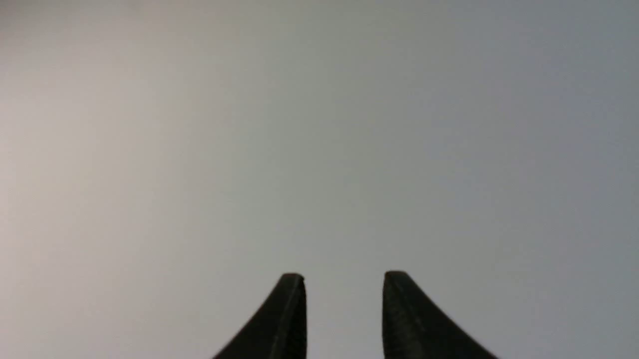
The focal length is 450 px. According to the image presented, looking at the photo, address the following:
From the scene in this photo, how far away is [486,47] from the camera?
1.400ft

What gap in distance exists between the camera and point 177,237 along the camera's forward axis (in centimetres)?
41.3

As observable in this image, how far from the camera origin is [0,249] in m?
0.42

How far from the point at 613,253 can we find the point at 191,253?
0.36m

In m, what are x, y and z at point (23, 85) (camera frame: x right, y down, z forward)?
(-0.306, -0.102, 0.454)

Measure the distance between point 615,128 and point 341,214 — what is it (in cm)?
25.3

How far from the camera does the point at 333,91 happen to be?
42.9 centimetres

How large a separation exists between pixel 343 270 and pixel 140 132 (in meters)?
0.23

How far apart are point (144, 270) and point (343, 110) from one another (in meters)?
0.23

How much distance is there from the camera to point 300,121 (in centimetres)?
42.5

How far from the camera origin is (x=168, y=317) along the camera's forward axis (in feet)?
1.31

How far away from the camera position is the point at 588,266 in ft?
1.25

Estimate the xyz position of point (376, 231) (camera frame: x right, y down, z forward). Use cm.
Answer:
(4.2, 3.9, 39.9)

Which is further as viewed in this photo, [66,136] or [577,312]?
[66,136]

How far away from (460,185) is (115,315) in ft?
1.07

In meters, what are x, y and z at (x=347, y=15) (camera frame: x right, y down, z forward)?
(0.018, -0.169, 0.446)

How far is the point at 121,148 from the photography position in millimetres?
433

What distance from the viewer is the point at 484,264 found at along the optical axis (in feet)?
1.27

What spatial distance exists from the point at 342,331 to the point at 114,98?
31.1cm
